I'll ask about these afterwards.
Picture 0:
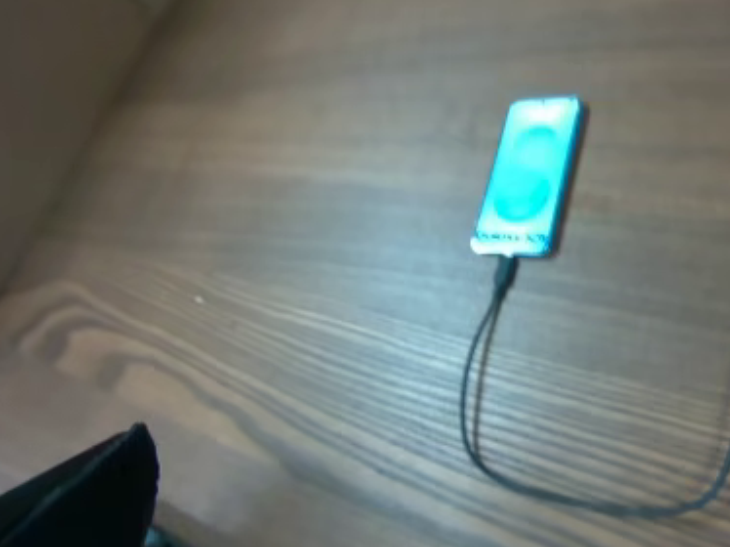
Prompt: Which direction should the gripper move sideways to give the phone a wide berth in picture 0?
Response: left

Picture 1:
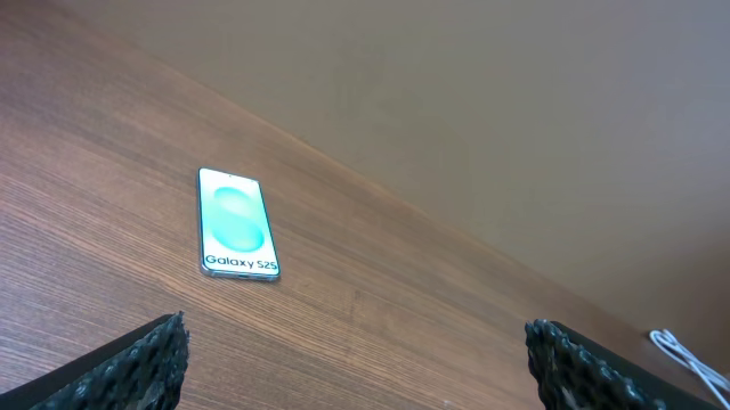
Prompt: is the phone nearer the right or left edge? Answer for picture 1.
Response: left

